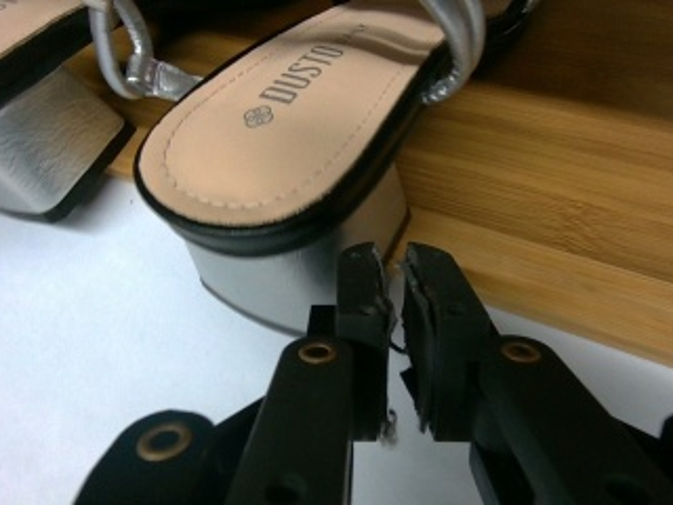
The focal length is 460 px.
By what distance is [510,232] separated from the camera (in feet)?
0.46

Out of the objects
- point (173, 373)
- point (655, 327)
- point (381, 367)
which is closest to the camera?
point (381, 367)

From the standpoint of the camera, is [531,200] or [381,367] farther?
[531,200]

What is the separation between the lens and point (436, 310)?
0.08 meters

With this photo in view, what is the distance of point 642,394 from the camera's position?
119mm

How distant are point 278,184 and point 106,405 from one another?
0.10m

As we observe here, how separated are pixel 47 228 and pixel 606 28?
0.764 ft

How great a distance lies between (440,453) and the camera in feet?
0.40

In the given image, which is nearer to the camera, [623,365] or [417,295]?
[417,295]

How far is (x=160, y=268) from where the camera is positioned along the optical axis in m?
0.16

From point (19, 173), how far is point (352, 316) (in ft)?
0.44

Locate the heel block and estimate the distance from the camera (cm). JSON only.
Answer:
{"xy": [274, 278], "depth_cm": 9.7}

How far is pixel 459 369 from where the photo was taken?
0.248ft

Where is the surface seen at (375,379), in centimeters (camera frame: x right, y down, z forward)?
(0.7, 2.1, 7.6)

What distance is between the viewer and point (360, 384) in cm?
7.6

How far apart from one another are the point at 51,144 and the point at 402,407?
140mm

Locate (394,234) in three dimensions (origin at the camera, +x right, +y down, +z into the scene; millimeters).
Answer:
(17, -5, 131)

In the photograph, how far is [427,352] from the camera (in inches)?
3.13
